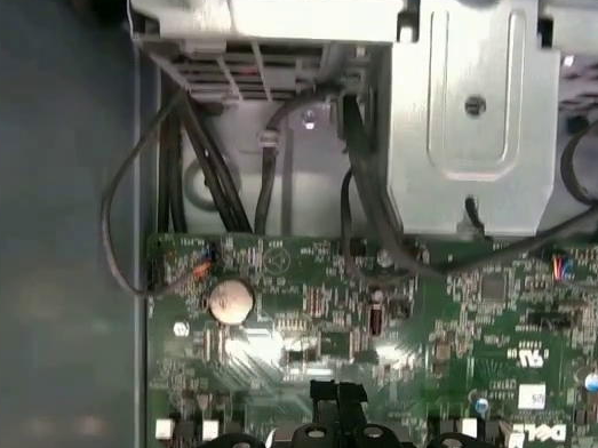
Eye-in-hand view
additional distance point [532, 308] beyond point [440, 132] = 3.4 inches
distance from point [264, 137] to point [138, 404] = 5.5 inches
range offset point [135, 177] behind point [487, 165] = 2.9 inches
